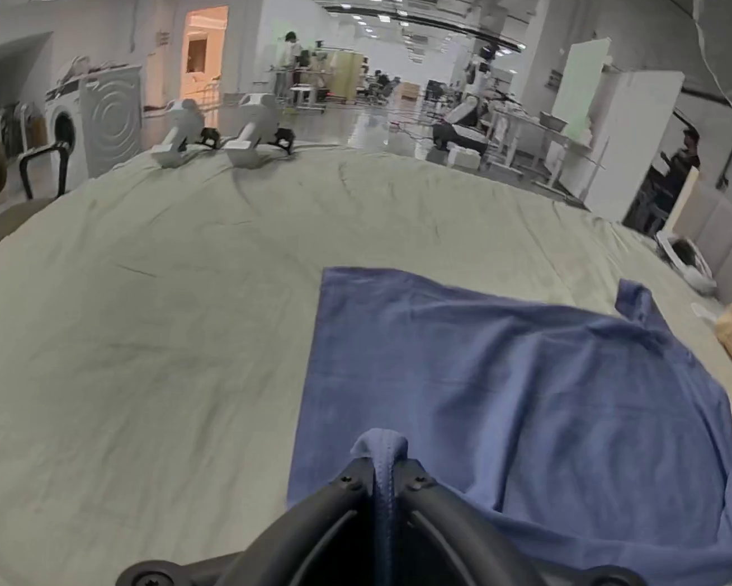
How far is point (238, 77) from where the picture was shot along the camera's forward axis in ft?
17.38

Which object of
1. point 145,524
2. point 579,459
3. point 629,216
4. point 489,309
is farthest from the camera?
point 629,216

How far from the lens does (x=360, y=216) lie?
0.51m

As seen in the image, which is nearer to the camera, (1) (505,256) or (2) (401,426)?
(2) (401,426)

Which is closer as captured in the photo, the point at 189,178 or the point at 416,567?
the point at 416,567

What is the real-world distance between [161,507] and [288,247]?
1.067ft

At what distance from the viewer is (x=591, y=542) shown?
0.14 metres

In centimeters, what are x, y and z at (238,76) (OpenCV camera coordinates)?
(-263.9, -447.1, 528.8)

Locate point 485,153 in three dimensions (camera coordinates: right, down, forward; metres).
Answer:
(1.437, -1.756, 3.519)

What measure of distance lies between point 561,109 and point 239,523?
4.89m

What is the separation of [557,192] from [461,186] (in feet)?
11.10

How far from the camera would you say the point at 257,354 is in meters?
0.26

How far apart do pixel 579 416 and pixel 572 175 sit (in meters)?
4.25

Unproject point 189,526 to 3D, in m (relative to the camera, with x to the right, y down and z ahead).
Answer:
(-0.115, 0.142, 0.143)

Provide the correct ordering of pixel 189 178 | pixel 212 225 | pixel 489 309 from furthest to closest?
pixel 189 178, pixel 212 225, pixel 489 309

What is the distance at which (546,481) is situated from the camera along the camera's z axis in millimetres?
191

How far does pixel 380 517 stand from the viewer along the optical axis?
3.21 inches

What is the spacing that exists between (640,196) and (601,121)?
53.42 inches

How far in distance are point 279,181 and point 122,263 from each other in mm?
353

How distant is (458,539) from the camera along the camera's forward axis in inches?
2.25

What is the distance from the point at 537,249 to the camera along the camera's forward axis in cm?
54.2

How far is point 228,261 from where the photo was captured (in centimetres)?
36.7

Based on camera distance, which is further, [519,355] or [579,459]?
[519,355]
